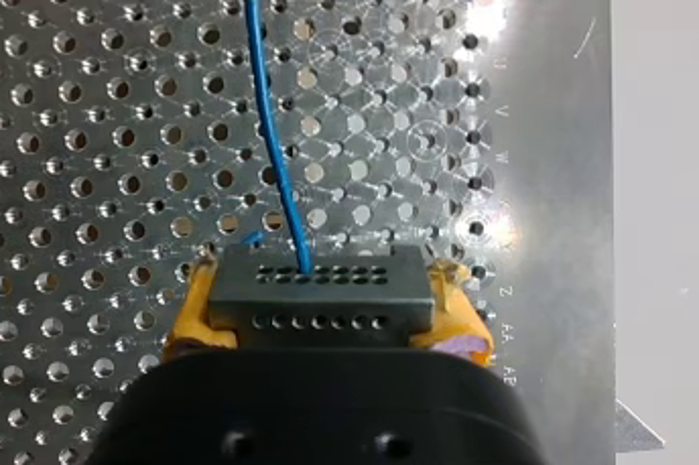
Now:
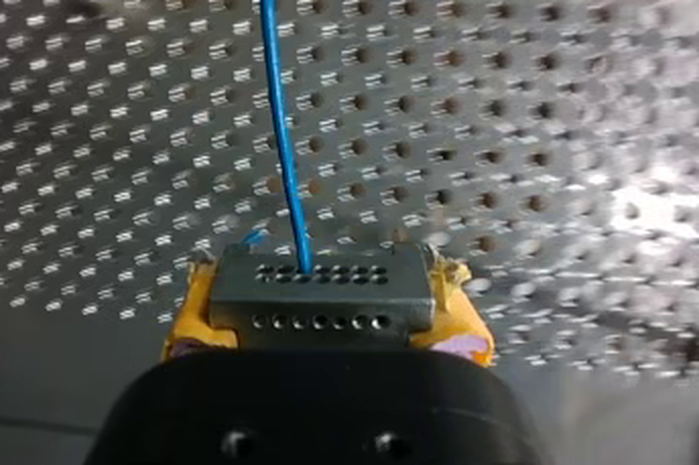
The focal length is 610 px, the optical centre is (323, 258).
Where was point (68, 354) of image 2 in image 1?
out of view
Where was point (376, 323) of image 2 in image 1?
moved
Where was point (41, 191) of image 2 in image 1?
out of view
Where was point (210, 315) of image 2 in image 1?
on the gripper
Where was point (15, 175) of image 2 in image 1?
out of view
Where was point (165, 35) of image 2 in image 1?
out of view
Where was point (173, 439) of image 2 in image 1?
on the gripper
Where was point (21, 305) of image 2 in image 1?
out of view
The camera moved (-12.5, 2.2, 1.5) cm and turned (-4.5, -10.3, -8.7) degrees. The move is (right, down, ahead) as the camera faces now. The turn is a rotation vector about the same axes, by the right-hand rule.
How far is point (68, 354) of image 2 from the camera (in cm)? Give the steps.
In image 1: out of view, so can't triangulate
Depth by eye ≈ 32.8 cm
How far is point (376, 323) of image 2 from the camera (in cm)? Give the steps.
In image 1: it moved, so can't triangulate
Depth by eye ≈ 12.0 cm
